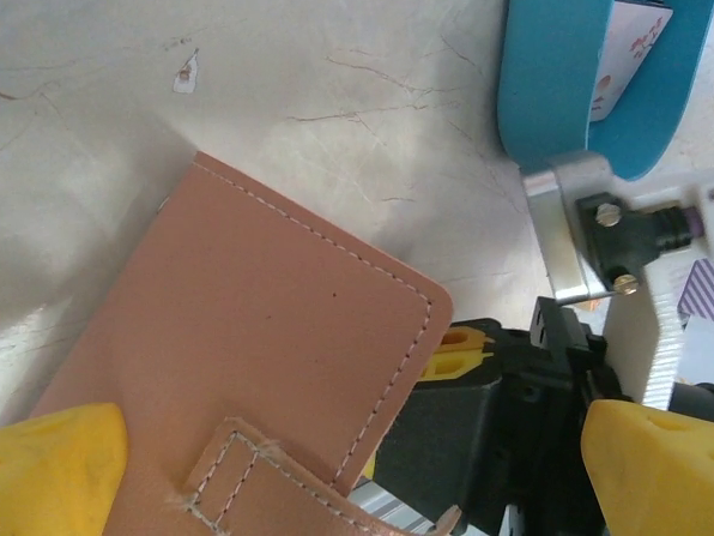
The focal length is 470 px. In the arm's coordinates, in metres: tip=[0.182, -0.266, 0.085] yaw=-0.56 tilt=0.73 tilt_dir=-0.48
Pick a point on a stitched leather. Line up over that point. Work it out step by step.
Stitched leather: at (248, 356)
Going straight down, the gripper lands at: (199, 303)
Error right in the picture ≈ -0.010 m (measured parallel to the ground, though from here the point appears right of the landing spot)
Error up in the picture ≈ 0.012 m (measured parallel to the ground, though from here the point appears below the landing spot)
Picture right, in the arm's axes = (cos(yaw), sin(yaw)) = (cos(-0.56), sin(-0.56)) = (0.847, -0.531)
Picture up, in the arm's axes = (-sin(yaw), cos(yaw)) = (0.531, 0.847)
Move = error right × picture right + error up × picture up = -0.010 × (0.847, -0.531) + 0.012 × (0.531, 0.847) = (-0.002, 0.015) m
Target = tip + move = (0.182, -0.266) + (-0.002, 0.015) = (0.180, -0.251) m
Distance to move = √((-0.002)² + 0.015²) = 0.015 m
Lined up to begin with (within 0.02 m)? 0.015 < 0.02, so yes
